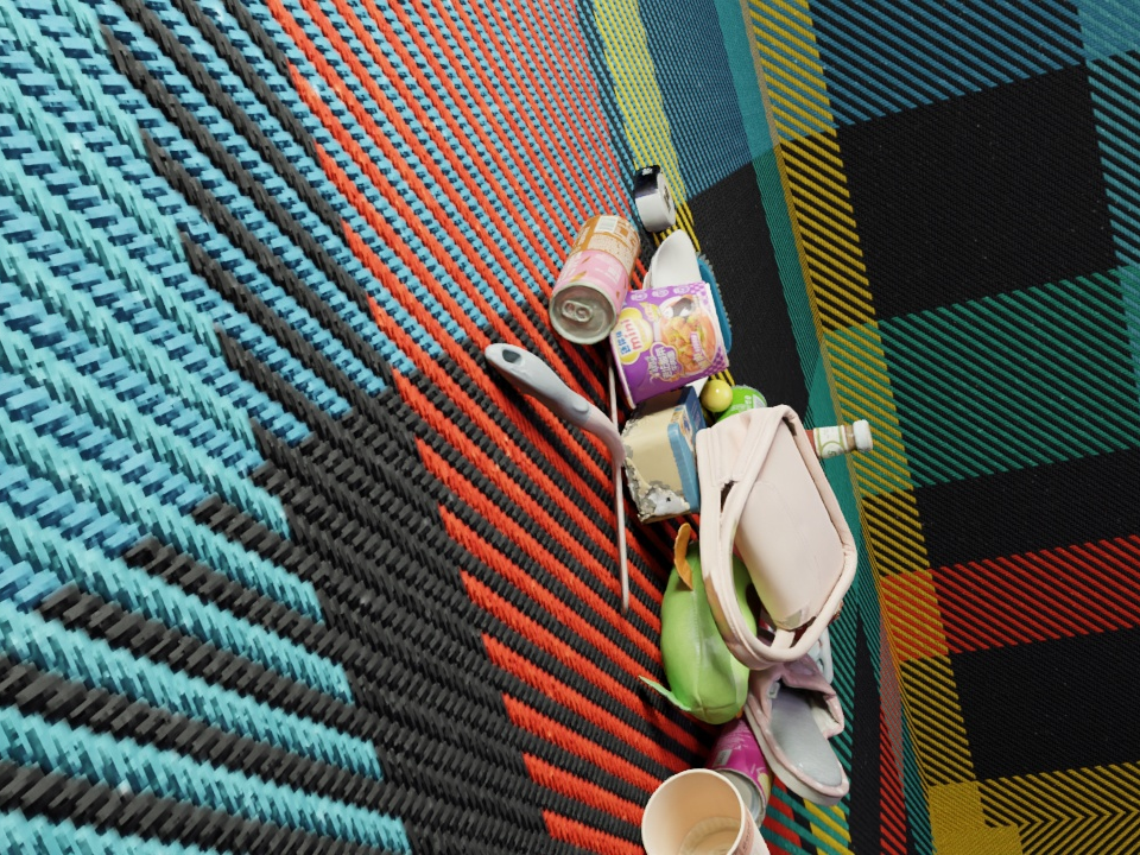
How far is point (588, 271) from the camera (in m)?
0.89
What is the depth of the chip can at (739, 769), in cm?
106.6
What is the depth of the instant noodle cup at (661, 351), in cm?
99.9
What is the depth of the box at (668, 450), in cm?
102.7
